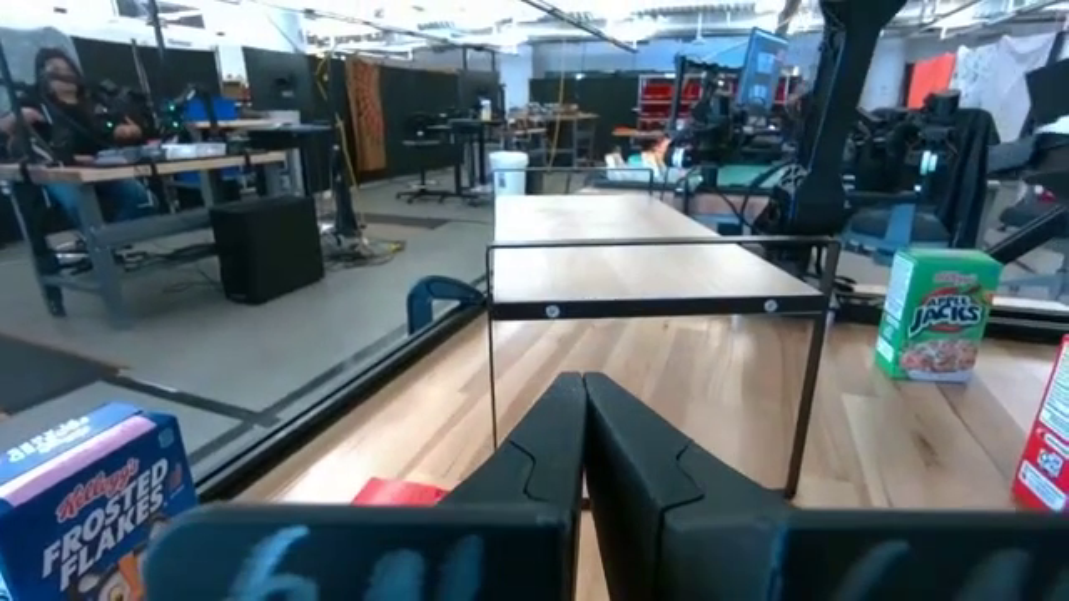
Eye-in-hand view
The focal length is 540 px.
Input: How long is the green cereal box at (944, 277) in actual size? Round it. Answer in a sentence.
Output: In the real world, the longest dimension of the green cereal box at (944, 277) is about 13 centimeters.
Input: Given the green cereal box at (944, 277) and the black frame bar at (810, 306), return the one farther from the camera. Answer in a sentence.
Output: Depth comparison of the green cereal box at (944, 277) and the black frame bar at (810, 306): the farther is the green cereal box.
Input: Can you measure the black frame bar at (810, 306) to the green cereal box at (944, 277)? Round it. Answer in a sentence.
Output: In the real scene, the black frame bar at (810, 306) and the green cereal box at (944, 277) are separated by 28 centimeters, point to point.
